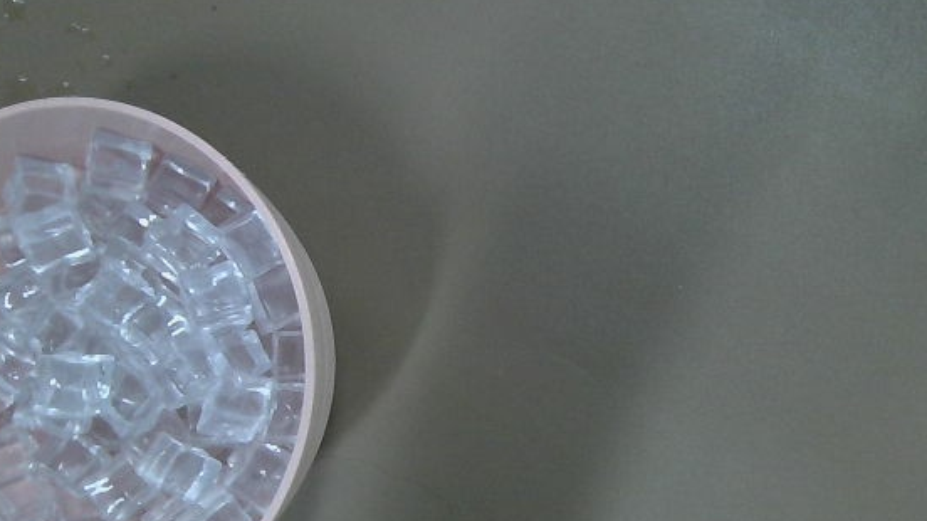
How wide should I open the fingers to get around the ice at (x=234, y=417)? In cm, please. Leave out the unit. 2.6
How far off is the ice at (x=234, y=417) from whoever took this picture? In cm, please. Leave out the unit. 31.3
